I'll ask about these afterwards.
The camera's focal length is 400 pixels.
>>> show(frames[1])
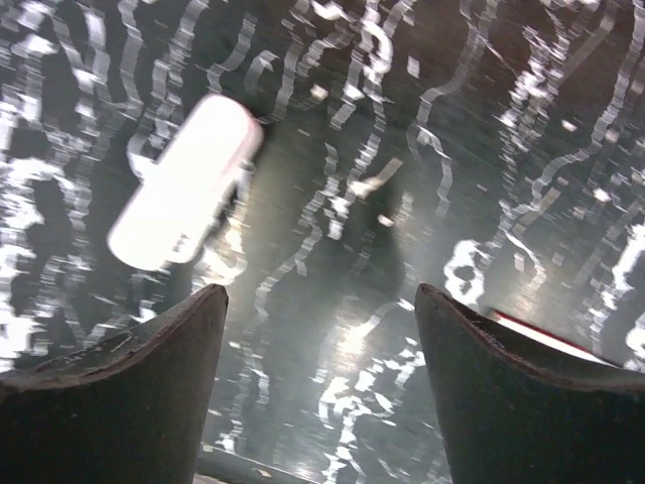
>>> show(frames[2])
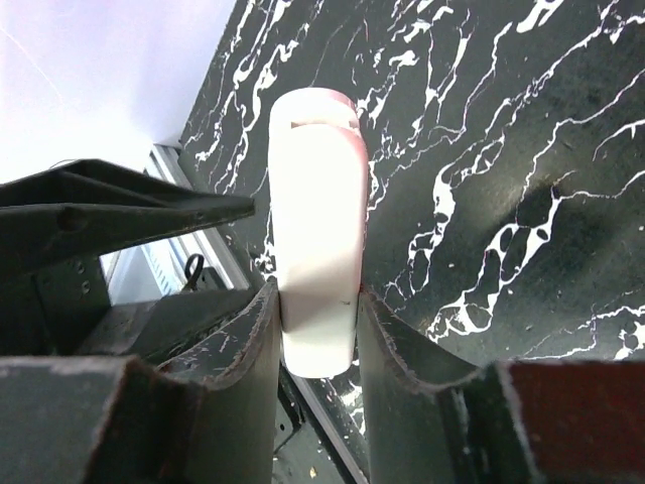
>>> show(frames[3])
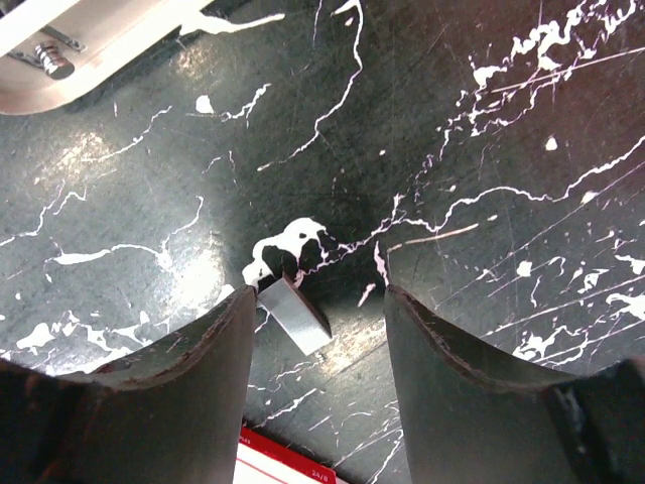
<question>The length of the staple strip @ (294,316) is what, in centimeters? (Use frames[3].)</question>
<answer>3.0 cm</answer>
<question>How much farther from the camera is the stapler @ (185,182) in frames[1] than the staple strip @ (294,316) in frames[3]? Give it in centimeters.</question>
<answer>5.9 cm</answer>
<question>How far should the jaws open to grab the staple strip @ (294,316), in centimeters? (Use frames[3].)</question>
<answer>1.4 cm</answer>
